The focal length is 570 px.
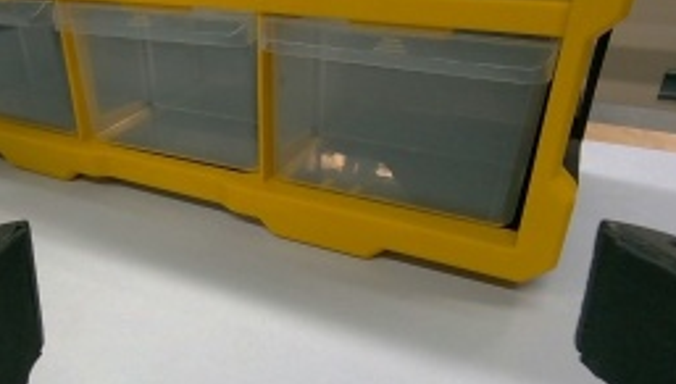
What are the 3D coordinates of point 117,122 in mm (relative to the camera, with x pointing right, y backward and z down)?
(-126, -313, -40)

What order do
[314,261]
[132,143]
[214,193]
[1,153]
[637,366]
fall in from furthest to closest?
1. [1,153]
2. [132,143]
3. [214,193]
4. [314,261]
5. [637,366]

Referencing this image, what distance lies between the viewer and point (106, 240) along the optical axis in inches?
10.80

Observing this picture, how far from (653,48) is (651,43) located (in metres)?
0.013

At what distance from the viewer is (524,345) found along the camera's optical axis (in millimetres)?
228

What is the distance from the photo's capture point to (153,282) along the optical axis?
0.247m

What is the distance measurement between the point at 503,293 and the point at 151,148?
19.6 cm

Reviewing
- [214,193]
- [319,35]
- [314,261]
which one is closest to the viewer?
[319,35]

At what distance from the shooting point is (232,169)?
0.297m

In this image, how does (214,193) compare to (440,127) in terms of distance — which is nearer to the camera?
(440,127)

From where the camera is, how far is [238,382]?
200 millimetres

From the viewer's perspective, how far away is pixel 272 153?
28.0 cm

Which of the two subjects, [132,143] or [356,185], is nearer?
[356,185]

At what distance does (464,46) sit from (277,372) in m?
0.138

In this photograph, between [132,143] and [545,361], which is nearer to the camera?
[545,361]

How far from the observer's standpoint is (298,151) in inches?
10.89

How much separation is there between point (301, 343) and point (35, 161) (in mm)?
218

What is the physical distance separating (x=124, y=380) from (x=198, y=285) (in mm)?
59

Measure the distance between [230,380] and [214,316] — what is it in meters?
0.035

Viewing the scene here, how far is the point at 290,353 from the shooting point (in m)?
0.215

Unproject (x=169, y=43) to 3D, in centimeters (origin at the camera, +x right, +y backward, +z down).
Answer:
(-8.4, -27.8, -7.4)

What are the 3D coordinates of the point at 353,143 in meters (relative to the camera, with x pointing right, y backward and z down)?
(0.006, -0.266, -0.022)

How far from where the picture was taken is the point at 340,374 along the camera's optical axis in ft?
0.680
